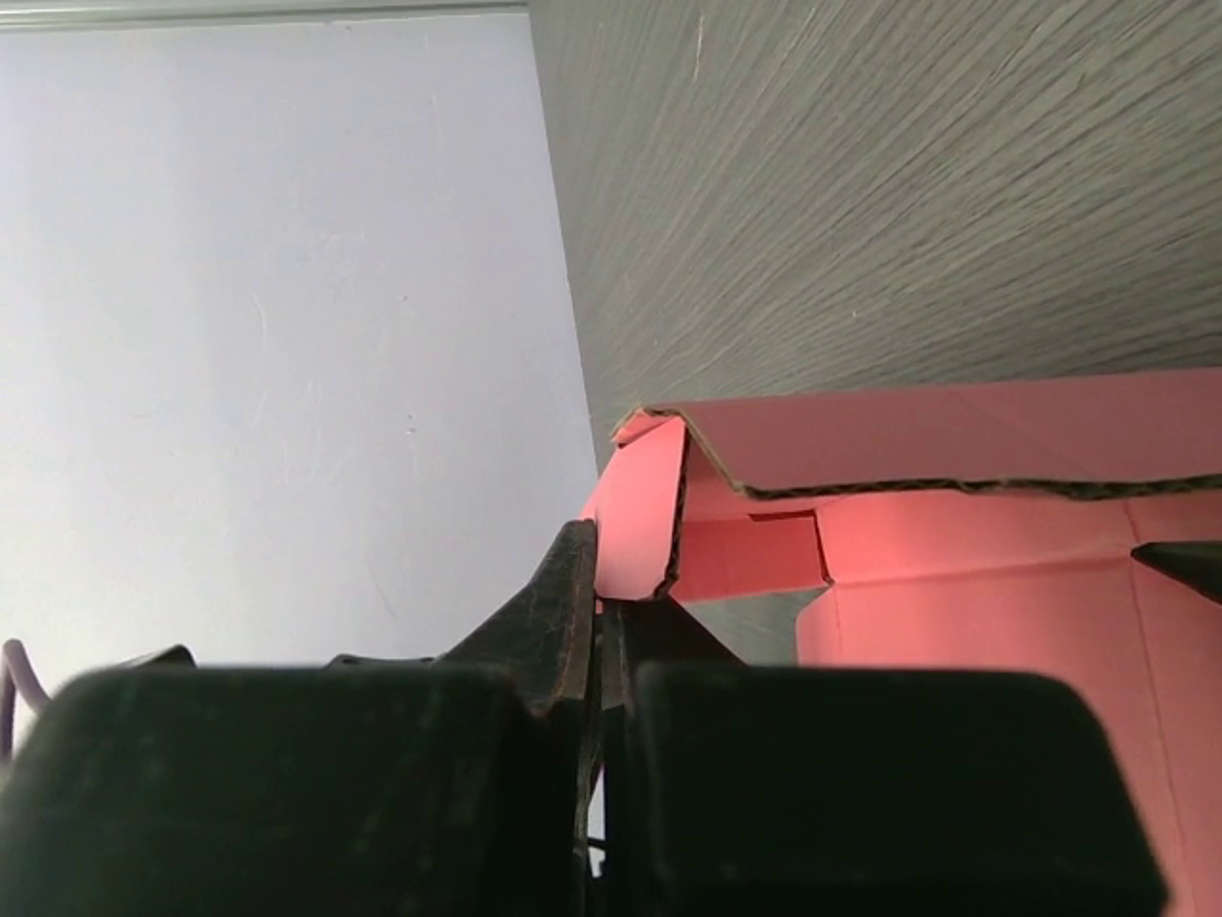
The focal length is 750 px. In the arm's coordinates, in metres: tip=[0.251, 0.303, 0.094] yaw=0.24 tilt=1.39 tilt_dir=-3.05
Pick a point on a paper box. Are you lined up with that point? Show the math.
Paper box: pixel (640, 516)
Going straight down, the gripper lands at: (923, 504)
Gap right in the picture: about 0.017 m (as if seen from straight overhead; perspective puts the point's pixel left of the landing spot)
Gap up in the picture: about 0.026 m
Picture right, in the arm's axes = (cos(yaw), sin(yaw)) = (cos(0.24), sin(0.24)) = (0.971, 0.238)
Picture up, in the arm's axes = (-sin(yaw), cos(yaw)) = (-0.238, 0.971)
Move = gap right * picture right + gap up * picture up = 0.017 * (0.971, 0.238) + 0.026 * (-0.238, 0.971) = (0.010, 0.029) m
Target = tip + move = (0.251, 0.303) + (0.010, 0.029) = (0.261, 0.332) m
Distance to move = sqrt(0.010^2 + 0.029^2) = 0.031 m
Lined up (within 0.02 m)? 0.031 >= 0.02, so no
